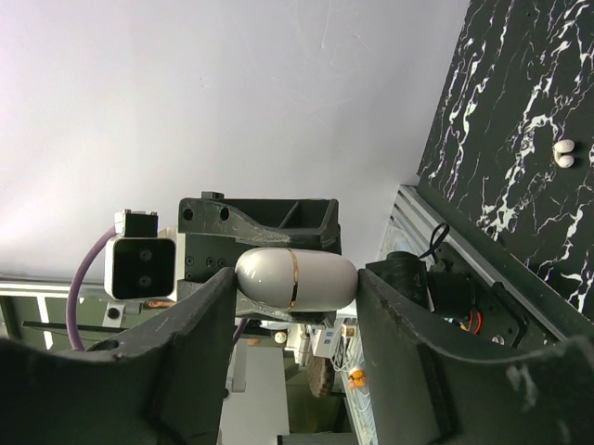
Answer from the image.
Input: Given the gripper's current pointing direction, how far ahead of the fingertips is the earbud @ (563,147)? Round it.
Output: approx. 22cm
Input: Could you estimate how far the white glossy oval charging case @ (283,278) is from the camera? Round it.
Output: approx. 13cm
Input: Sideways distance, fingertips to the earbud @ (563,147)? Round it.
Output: 27cm right
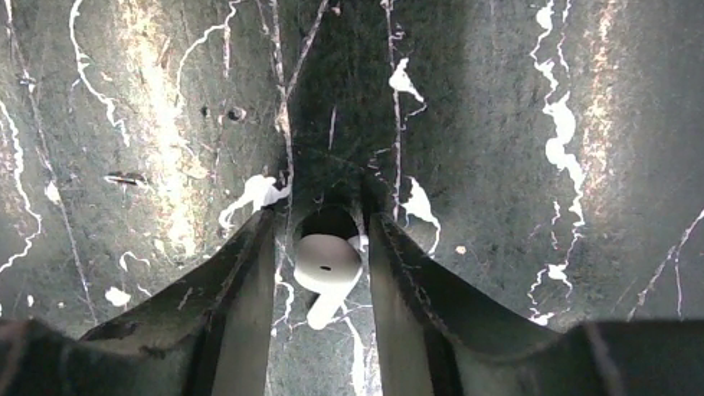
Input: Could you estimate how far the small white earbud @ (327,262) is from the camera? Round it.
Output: approx. 15cm
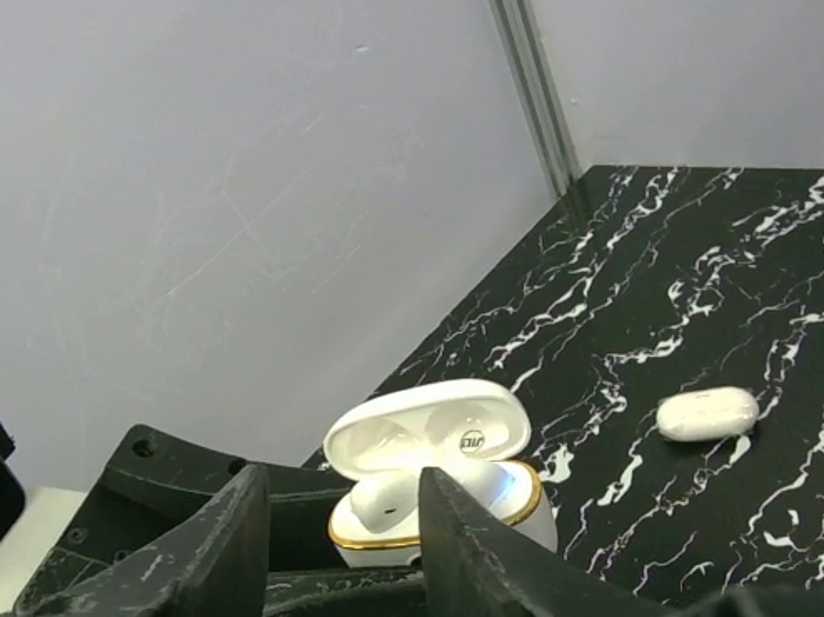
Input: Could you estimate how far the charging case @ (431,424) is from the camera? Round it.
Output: approx. 16cm
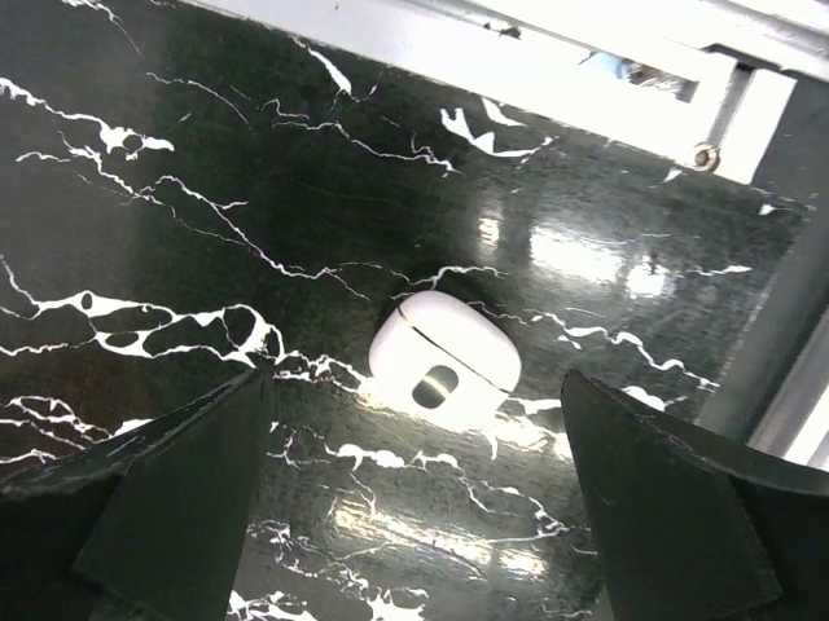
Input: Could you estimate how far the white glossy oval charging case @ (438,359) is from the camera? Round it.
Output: approx. 18cm
